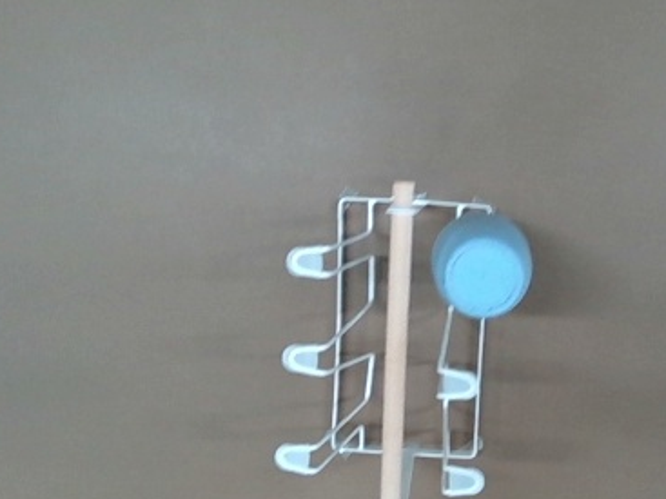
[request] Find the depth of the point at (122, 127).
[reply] 65.3 cm.
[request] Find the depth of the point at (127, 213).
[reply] 65.9 cm.
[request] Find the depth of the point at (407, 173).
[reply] 61.2 cm.
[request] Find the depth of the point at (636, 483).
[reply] 59.6 cm.
